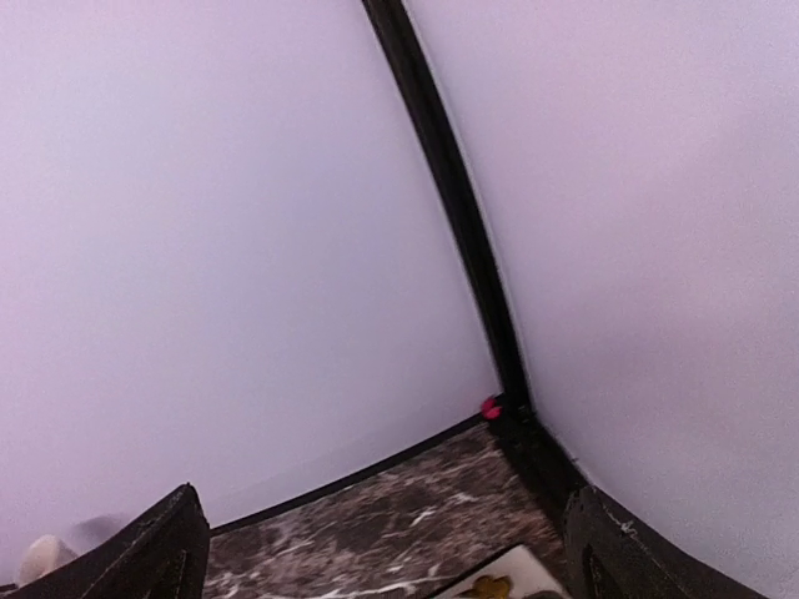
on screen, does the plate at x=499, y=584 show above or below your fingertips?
The plate at x=499, y=584 appears below the fingertips in the frame.
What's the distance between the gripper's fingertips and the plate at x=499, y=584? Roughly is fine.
My estimate: 32 centimetres.
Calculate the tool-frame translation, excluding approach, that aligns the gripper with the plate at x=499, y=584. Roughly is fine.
Shift 10 centimetres to the right and 28 centimetres down.
